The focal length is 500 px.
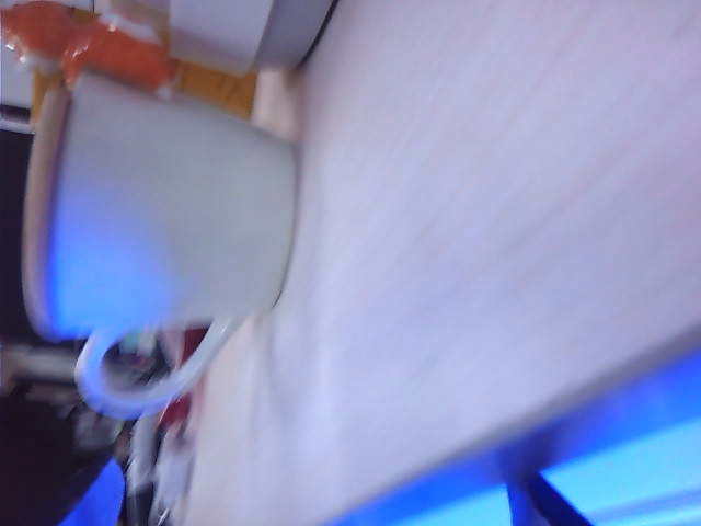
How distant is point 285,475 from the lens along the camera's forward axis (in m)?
0.16

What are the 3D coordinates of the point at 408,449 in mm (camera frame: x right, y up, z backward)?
(9, -32, -84)

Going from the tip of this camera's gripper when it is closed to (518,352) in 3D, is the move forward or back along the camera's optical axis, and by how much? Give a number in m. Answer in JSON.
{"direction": "back", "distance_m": 0.035}

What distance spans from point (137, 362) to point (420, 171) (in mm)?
1402

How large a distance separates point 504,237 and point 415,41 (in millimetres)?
55

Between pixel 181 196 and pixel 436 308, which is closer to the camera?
pixel 436 308

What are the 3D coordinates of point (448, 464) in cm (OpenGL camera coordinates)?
(1.3, -3.0, -7.3)

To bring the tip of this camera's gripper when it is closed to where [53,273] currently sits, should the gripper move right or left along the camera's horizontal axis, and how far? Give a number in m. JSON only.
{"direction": "left", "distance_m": 0.082}

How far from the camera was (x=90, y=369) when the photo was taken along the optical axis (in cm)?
20.0

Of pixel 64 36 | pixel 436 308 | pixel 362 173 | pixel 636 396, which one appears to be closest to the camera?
pixel 636 396

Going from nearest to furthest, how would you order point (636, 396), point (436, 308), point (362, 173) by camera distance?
point (636, 396), point (436, 308), point (362, 173)

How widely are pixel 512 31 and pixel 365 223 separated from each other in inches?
2.18

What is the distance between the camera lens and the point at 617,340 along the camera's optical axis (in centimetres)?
4.8

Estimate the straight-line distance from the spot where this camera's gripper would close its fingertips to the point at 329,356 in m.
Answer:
0.04

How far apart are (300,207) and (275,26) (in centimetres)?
5.9

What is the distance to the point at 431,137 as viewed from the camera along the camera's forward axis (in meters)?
0.09

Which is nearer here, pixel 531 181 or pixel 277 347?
pixel 531 181

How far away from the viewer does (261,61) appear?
183 mm

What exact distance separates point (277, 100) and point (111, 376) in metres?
0.15

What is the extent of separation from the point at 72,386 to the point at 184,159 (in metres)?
1.34

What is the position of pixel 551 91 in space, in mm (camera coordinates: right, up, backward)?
(24, 21, -61)

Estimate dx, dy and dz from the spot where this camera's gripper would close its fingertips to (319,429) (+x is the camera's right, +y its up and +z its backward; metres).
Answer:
(-0.001, -0.007, -0.034)

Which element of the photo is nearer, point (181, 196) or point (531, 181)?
point (531, 181)

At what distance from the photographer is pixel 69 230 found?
147 mm

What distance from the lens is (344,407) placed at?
11.5 centimetres

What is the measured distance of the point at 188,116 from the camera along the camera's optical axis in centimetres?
17.3

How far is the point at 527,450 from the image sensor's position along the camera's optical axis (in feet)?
0.22
